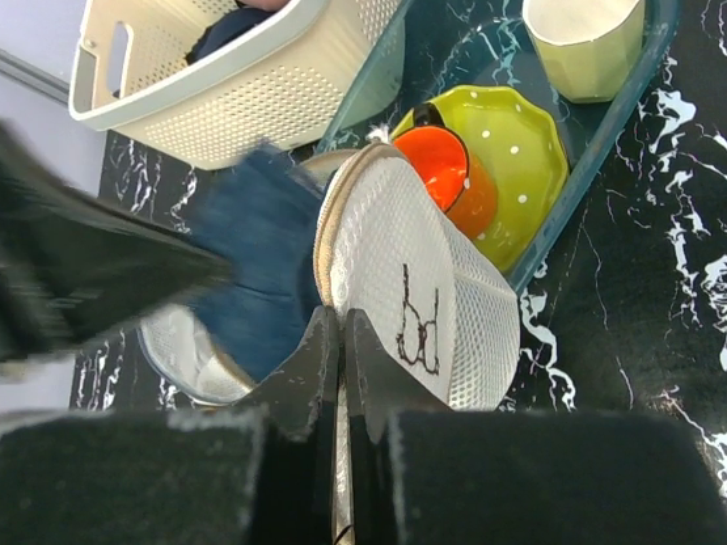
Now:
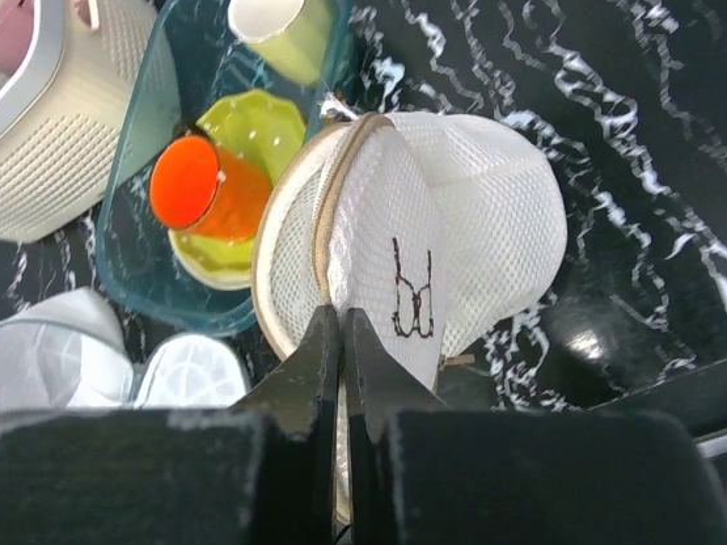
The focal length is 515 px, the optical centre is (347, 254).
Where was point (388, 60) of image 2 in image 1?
[676, 94]
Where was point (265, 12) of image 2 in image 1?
[572, 12]
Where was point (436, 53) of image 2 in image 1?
out of view
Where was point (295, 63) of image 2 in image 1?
[576, 73]
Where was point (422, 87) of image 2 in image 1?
[715, 138]
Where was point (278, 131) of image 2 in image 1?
[519, 140]
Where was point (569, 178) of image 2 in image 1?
out of view
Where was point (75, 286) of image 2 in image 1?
hidden
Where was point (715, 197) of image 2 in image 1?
out of view
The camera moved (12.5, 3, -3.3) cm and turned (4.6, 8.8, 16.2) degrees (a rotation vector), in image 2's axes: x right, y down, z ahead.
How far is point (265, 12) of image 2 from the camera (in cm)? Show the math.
Same point in image 1: (572, 12)
Lens distortion: small
With the camera's turn undone = (572, 12) rotated by (-4.6, -8.8, -16.2) degrees = (414, 31)
Disparity in x = 414 - 265 = 149 px
Pixels from centre = 414 - 347 = 67 px
Depth = (focal length * move right - pixels from centre * move ahead) / disparity = (515 * 12.5 - 67 * (-3.3)) / 149 = (6437.5 - (-221.1)) / 149 = 6658.6 / 149 = 44.7 cm
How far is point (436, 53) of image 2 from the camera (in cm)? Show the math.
Same point in image 1: out of view, so can't triangulate
Depth: about 48.3 cm
